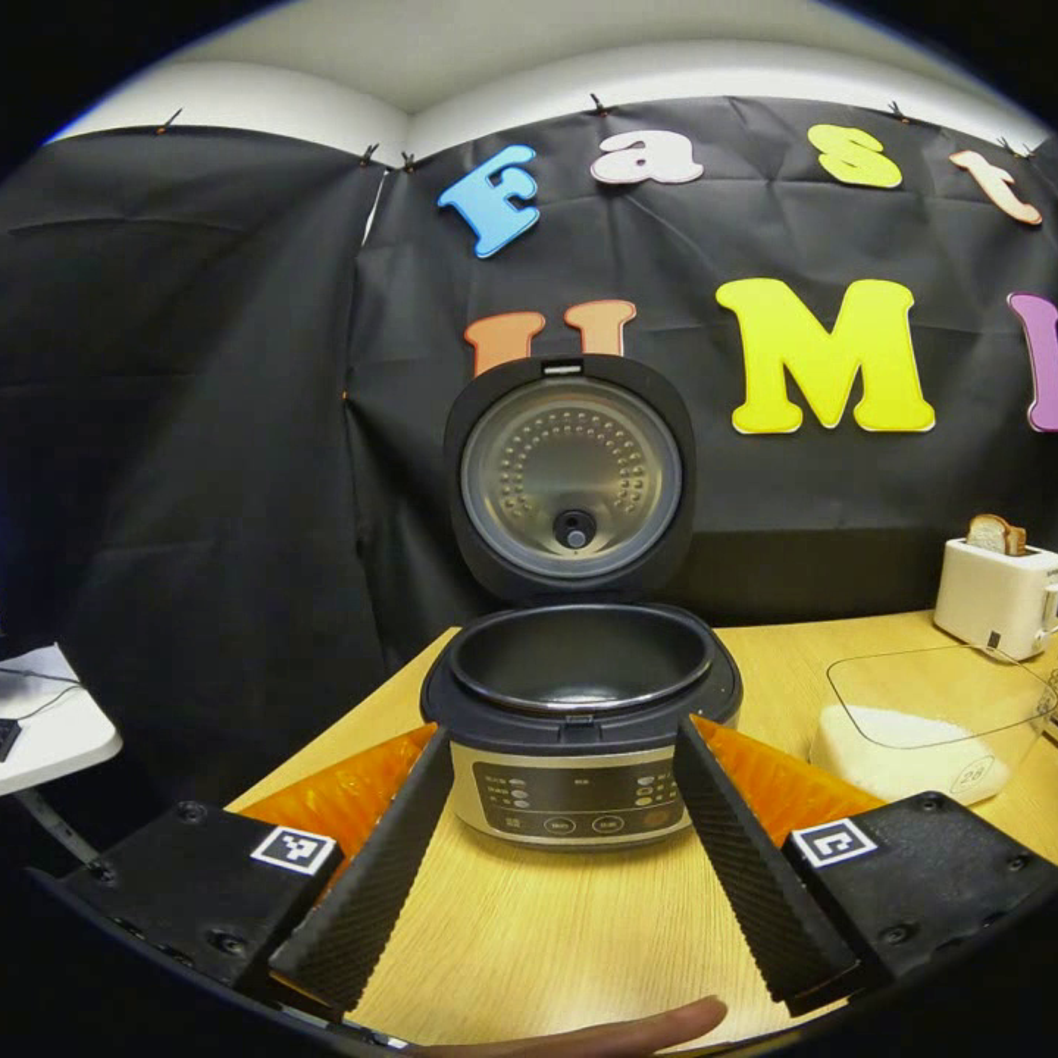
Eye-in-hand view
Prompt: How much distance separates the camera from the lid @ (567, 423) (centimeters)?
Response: It's about 38.9 cm away.

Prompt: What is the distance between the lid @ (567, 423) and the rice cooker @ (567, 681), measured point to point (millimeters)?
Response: Straight line: 253 mm.

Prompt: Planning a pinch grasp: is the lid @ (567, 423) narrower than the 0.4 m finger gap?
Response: yes

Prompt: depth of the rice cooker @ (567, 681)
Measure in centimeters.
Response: Roughly 38.9 cm from the viewpoint.

